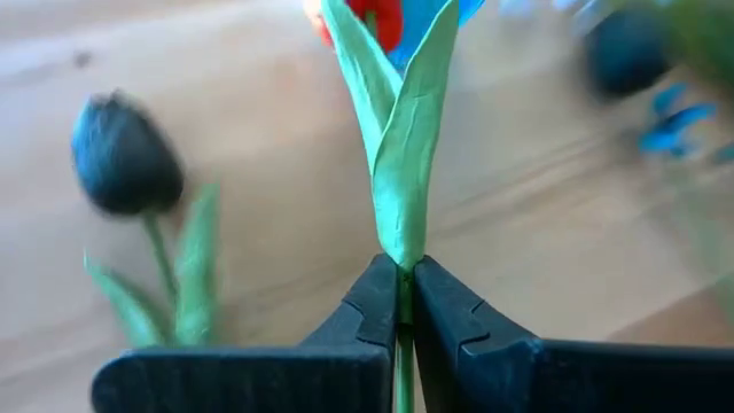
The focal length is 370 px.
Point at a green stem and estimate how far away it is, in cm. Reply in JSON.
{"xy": [149, 217], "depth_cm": 15.6}
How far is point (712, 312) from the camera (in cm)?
17.5
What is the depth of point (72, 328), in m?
0.143
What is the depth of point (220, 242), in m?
0.160
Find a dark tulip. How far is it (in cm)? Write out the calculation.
Location: (129, 170)
Edges: (88, 101), (150, 209)
Size in the image = √((150 - 88)² + (209 - 101)²) = 125 px
True size ≈ 4.8 cm
Distance from the camera = focal length · true size / size in the image = 370 · 4.8 / 125 = 14.2 cm
